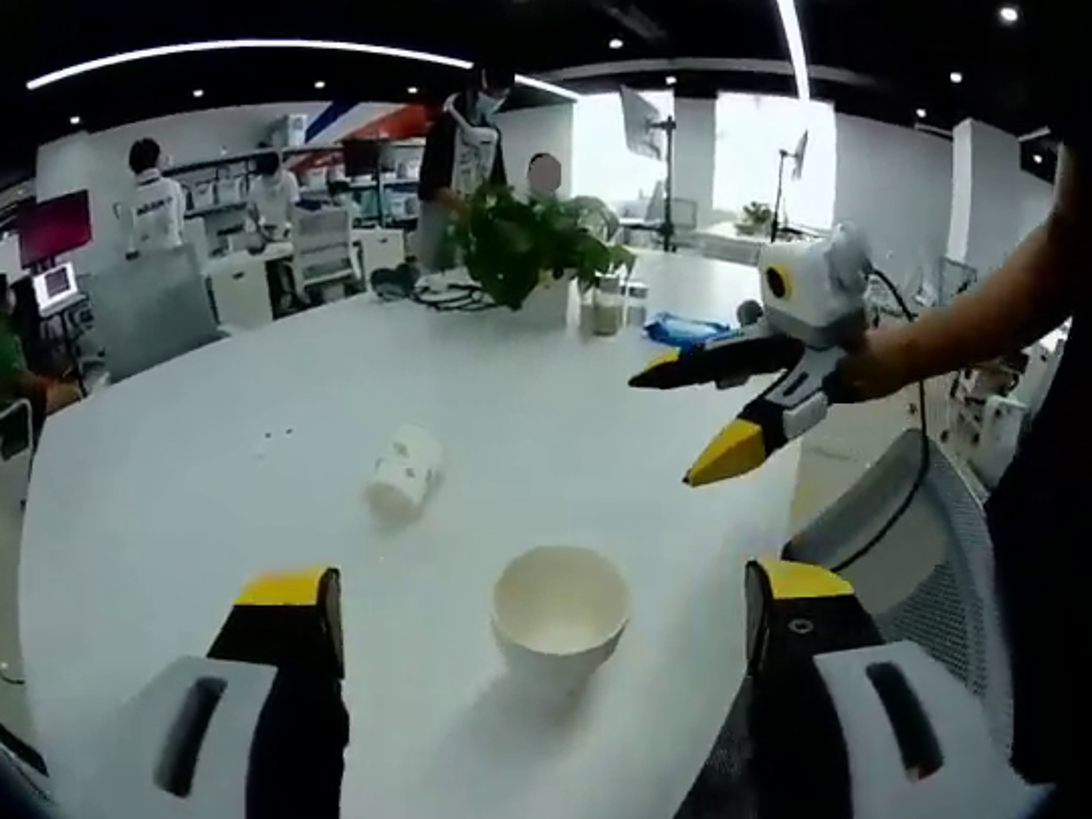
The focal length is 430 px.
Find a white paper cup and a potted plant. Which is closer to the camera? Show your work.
White paper cup: at (560, 618), depth ≈ 19.4 cm
Potted plant: at (523, 249), depth ≈ 76.4 cm
Comparison: 19.4 < 76.4
Closer: white paper cup
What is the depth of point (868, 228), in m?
3.883
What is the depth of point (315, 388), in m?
0.647
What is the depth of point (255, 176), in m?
3.955
